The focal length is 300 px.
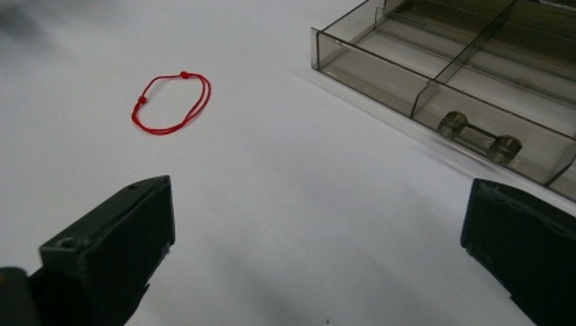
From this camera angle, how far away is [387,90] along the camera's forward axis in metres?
0.175

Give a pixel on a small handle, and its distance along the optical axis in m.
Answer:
(480, 140), 0.149 m

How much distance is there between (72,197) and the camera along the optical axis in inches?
6.20

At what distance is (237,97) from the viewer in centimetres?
19.5

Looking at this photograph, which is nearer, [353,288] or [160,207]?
[160,207]

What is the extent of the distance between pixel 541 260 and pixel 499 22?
0.669 ft

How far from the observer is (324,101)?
18.6cm

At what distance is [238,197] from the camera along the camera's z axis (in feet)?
0.486

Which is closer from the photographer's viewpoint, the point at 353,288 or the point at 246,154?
the point at 353,288

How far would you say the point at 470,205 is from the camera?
0.081 m

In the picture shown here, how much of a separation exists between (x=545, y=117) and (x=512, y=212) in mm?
136

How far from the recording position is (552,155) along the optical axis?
143 mm

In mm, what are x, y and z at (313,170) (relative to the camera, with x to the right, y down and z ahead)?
(13, 4, 154)

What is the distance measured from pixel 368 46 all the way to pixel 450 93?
0.091 meters

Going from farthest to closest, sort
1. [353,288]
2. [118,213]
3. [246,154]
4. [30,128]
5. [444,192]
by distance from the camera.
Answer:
[30,128]
[246,154]
[444,192]
[353,288]
[118,213]

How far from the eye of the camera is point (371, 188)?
145mm

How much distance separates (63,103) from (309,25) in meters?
0.195

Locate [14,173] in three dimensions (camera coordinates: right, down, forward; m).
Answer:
(-0.160, 0.006, 0.172)
